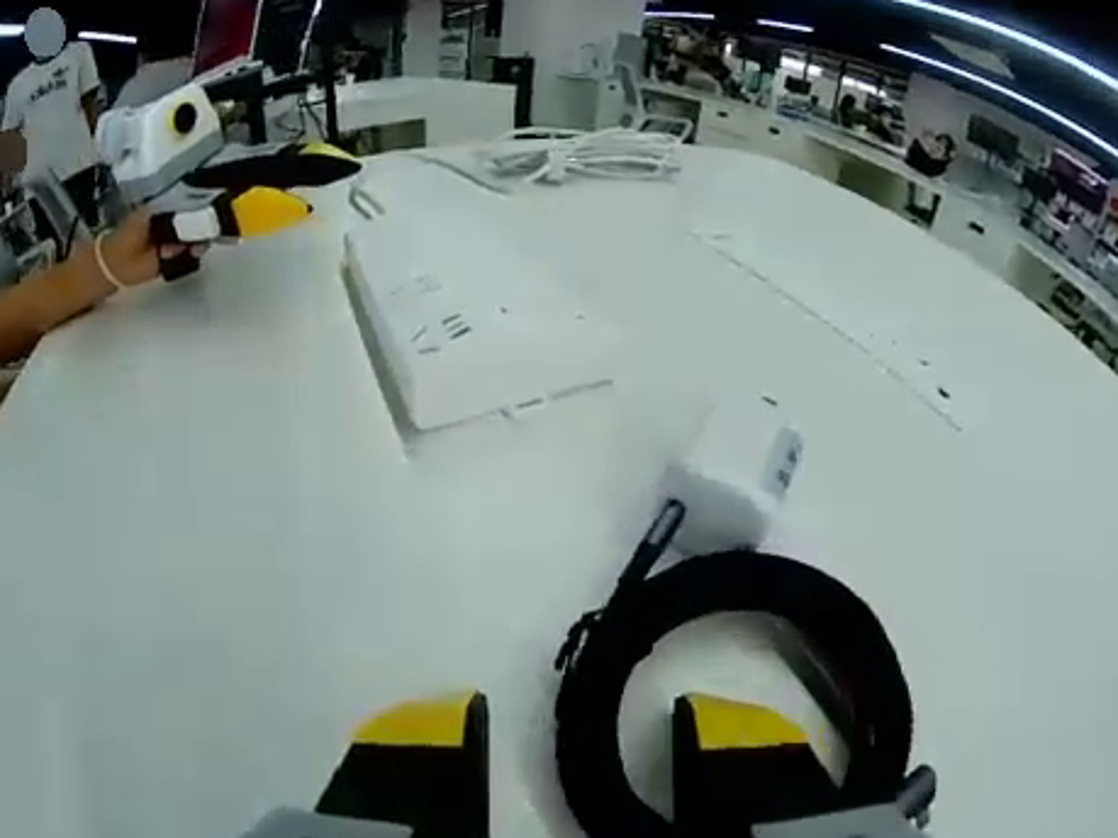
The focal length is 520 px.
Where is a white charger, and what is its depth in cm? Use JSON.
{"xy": [734, 478], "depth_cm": 14.5}
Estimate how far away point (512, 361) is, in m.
0.200
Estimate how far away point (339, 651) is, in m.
0.142
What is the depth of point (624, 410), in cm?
22.9
